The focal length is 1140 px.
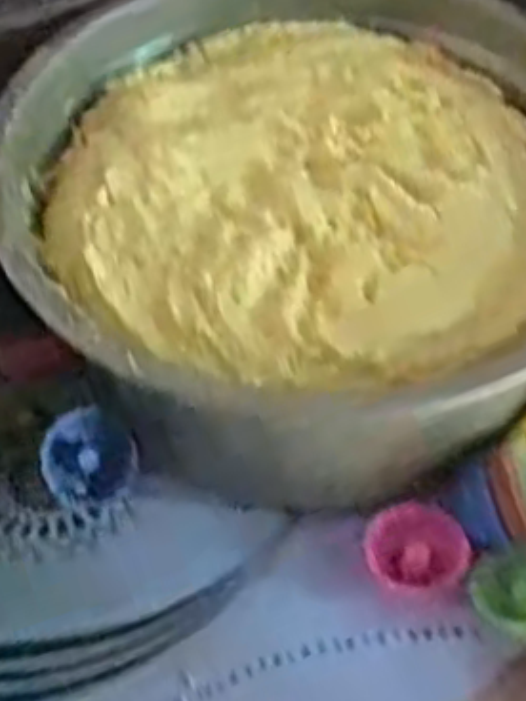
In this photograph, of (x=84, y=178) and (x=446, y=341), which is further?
(x=84, y=178)

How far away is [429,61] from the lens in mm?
853

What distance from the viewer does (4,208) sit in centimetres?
68.4

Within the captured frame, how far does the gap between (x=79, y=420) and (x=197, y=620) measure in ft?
0.49

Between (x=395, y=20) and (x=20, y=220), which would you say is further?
(x=395, y=20)

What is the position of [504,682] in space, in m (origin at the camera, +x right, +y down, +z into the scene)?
(0.138, 0.190, 0.647)

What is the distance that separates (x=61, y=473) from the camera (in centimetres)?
73.5

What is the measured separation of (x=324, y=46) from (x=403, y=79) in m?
0.07

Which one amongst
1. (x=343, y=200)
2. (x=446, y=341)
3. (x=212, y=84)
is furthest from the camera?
(x=212, y=84)

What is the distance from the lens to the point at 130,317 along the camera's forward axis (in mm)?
673

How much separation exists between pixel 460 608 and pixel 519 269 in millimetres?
209

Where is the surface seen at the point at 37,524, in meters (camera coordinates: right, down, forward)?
(-0.149, 0.115, 0.747)

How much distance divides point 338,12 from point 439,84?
0.12 metres

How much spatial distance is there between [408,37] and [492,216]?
222 mm

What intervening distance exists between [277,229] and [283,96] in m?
0.14

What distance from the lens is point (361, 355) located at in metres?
0.65

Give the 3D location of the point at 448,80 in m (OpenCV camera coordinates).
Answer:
(0.131, -0.189, 0.815)

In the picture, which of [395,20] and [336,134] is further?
[395,20]

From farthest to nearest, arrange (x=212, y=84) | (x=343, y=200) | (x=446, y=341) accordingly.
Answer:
(x=212, y=84) → (x=343, y=200) → (x=446, y=341)

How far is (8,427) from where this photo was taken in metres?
0.78

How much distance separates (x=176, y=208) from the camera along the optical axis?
0.72m

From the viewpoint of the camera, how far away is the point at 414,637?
69.0 centimetres

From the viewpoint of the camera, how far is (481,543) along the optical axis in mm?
698
